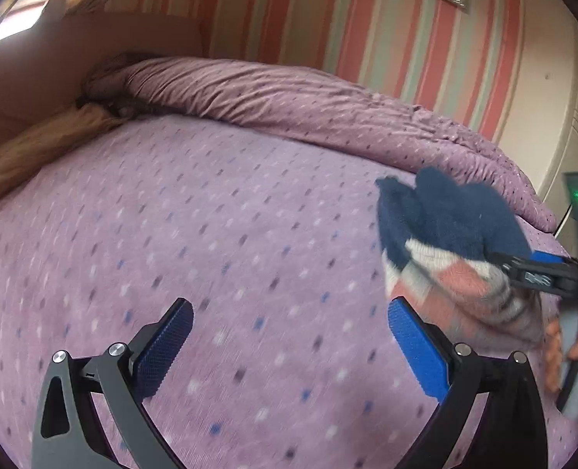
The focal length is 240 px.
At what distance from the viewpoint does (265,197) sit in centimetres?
35.5

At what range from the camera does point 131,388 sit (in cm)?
4.7

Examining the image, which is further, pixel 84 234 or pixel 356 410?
pixel 84 234

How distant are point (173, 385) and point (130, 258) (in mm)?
147

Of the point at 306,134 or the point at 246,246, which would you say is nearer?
the point at 246,246

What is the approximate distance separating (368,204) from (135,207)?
363 millimetres

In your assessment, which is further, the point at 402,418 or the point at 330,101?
the point at 330,101

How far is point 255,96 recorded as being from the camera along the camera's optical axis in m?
0.554

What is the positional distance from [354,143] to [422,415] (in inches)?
22.31

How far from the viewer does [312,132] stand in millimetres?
562

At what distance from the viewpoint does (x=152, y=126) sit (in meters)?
0.545

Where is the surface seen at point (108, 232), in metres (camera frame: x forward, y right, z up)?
(0.238, -0.227, 0.002)

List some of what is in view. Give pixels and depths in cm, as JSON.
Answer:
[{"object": "bed", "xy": [250, 225], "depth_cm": 29.7}]

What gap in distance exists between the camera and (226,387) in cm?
14.4

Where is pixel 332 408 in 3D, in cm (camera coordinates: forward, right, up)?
(14.3, 3.3, -13.2)

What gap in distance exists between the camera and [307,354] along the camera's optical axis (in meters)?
0.178

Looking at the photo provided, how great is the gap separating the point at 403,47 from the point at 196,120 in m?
1.317

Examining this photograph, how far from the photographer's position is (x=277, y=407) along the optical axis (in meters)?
0.139
